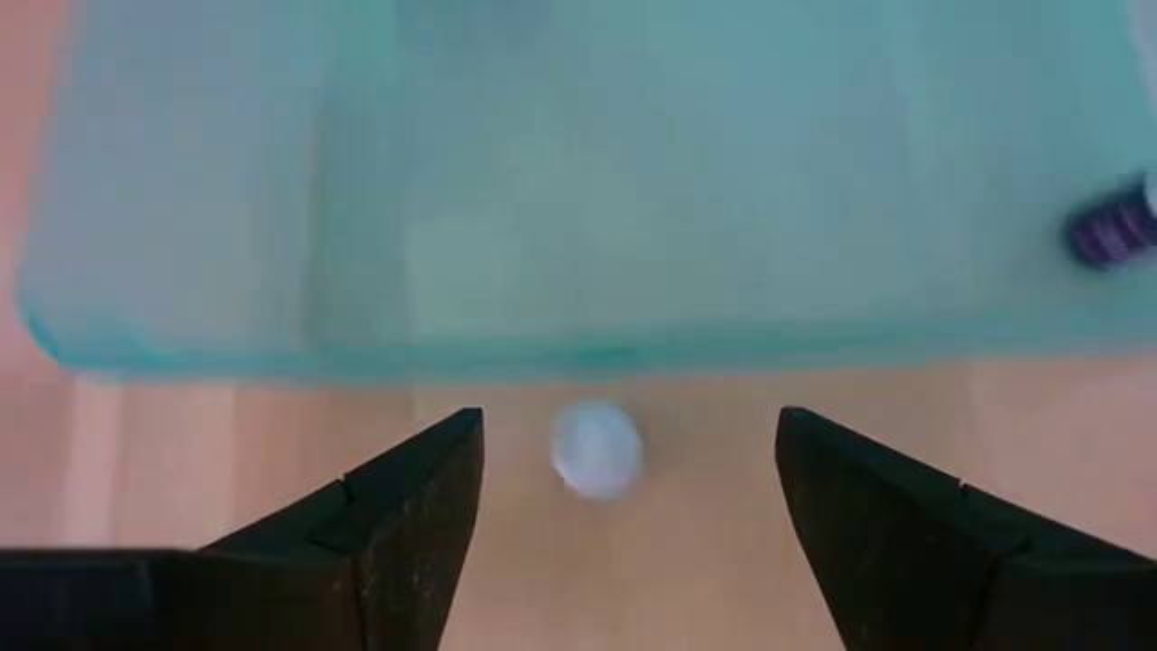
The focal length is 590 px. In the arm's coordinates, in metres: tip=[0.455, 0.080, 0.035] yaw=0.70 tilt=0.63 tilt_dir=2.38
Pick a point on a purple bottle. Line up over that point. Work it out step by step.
Purple bottle: pixel (1110, 234)
Where the gripper would land: (638, 451)
Offset right in the picture ≈ 0.117 m
Offset up in the picture ≈ 0.050 m
Picture right, in the arm's axes = (cos(yaw), sin(yaw)) = (cos(0.70), sin(0.70)) = (0.765, 0.644)
Picture up, in the arm's axes = (-sin(yaw), cos(yaw)) = (-0.644, 0.765)
Move = offset right × picture right + offset up × picture up = 0.117 × (0.765, 0.644) + 0.050 × (-0.644, 0.765) = (0.057, 0.114) m
Goal = tip + move = (0.455, 0.080) + (0.057, 0.114) = (0.512, 0.194) m
Distance to move = √(0.057² + 0.114²) = 0.127 m
Already lined up (within 0.02 m)? 0.127 ≥ 0.02, so no
